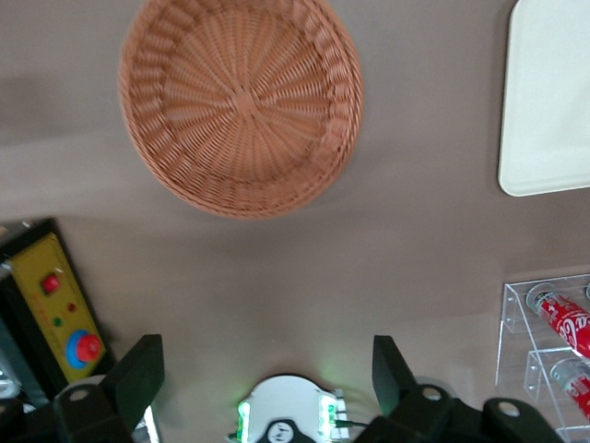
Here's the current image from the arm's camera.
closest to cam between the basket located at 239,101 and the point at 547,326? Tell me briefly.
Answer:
It looks like the basket located at 239,101 is nearer.
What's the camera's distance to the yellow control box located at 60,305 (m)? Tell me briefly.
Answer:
Its depth is about 0.537 m.
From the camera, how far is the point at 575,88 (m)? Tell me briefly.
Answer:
It's 0.467 m away.
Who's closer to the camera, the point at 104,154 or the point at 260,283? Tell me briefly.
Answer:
Should be the point at 104,154.
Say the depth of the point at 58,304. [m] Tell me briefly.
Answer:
It's 0.533 m away.
